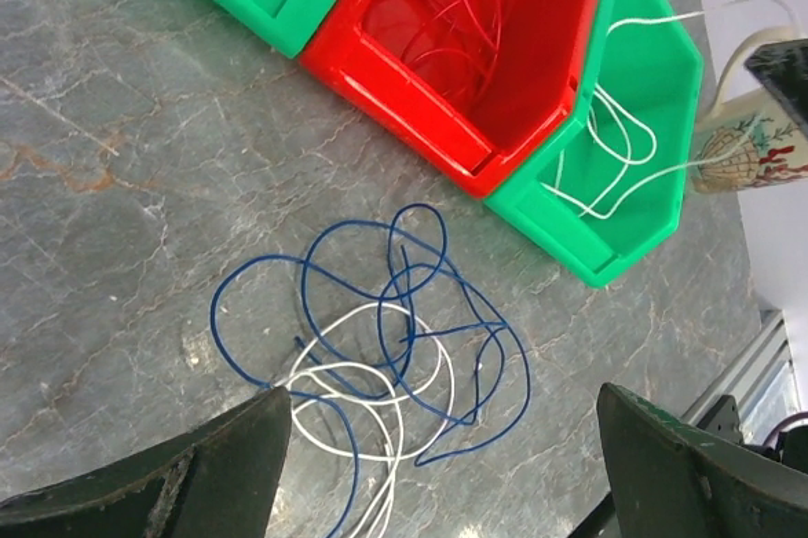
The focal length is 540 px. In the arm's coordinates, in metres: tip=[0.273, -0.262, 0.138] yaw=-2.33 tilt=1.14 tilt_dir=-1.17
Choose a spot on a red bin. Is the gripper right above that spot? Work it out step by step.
Red bin: at (470, 79)
Spot straight below the gripper: (263, 397)
Error right in the picture ≈ 0.121 m
Error up in the picture ≈ 0.196 m
Picture right, in the arm's axes = (cos(yaw), sin(yaw)) = (cos(-2.33), sin(-2.33)) = (-0.688, -0.725)
Picture up, in the arm's axes = (-sin(yaw), cos(yaw)) = (0.725, -0.688)
Move = error right × picture right + error up × picture up = 0.121 × (-0.688, -0.725) + 0.196 × (0.725, -0.688) = (0.059, -0.223) m
New position = tip + move = (0.273, -0.262) + (0.059, -0.223) = (0.332, -0.485) m
Distance to move = √(0.059² + (-0.223)²) = 0.231 m
Lined up (within 0.02 m)? 0.231 ≥ 0.02, so no
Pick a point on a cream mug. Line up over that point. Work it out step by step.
Cream mug: at (775, 154)
Spot straight below the gripper: (263, 397)
Error right in the picture ≈ 0.382 m
Error up in the picture ≈ 0.193 m
Picture right, in the arm's axes = (cos(yaw), sin(yaw)) = (cos(-2.33), sin(-2.33)) = (-0.688, -0.725)
Picture up, in the arm's axes = (-sin(yaw), cos(yaw)) = (0.725, -0.688)
Move = error right × picture right + error up × picture up = 0.382 × (-0.688, -0.725) + 0.193 × (0.725, -0.688) = (-0.123, -0.410) m
New position = tip + move = (0.273, -0.262) + (-0.123, -0.410) = (0.150, -0.672) m
Distance to move = √((-0.123)² + (-0.410)²) = 0.428 m
Lined up to begin with (within 0.02 m)? 0.428 ≥ 0.02, so no
